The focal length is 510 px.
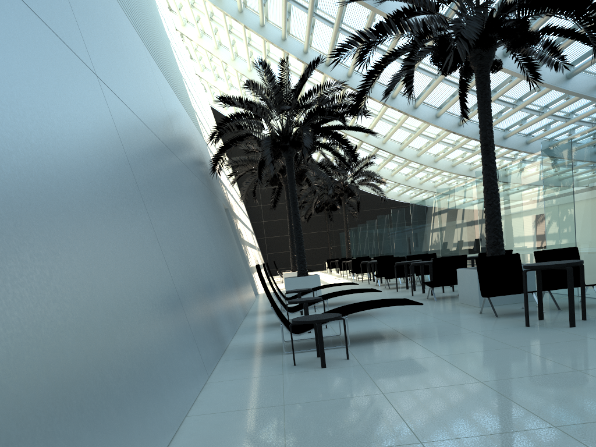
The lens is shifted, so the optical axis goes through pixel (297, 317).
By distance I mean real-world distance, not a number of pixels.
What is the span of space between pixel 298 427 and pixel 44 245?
1982 millimetres

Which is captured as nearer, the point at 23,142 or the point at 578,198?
the point at 23,142

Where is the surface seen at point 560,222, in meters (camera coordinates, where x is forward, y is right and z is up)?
(8.57, 4.44, 1.62)

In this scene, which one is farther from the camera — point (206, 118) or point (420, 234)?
point (206, 118)

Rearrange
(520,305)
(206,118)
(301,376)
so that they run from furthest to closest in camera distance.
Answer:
1. (206,118)
2. (520,305)
3. (301,376)

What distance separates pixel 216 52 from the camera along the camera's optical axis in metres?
25.3

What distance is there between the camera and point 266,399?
14.4 ft

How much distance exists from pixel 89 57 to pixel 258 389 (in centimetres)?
370

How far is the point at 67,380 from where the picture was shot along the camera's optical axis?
2397mm

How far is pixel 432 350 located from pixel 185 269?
3.11 metres

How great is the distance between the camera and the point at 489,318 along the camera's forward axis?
741 centimetres

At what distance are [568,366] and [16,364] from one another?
419 cm

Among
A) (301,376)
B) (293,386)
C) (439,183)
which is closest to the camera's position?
(293,386)

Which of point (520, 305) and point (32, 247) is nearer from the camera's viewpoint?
point (32, 247)

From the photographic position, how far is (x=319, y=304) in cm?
1236

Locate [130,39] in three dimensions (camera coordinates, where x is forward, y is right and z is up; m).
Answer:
(8.33, -2.75, 4.56)

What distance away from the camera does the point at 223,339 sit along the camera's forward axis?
24.1 ft

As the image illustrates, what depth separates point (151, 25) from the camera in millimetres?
12768

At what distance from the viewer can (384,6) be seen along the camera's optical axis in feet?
45.4

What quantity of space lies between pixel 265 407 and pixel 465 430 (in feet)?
5.42

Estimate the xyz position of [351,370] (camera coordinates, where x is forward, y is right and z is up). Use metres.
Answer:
(5.12, 0.54, -0.53)

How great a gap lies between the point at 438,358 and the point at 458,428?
2048mm

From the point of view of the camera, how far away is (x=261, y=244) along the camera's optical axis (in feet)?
128
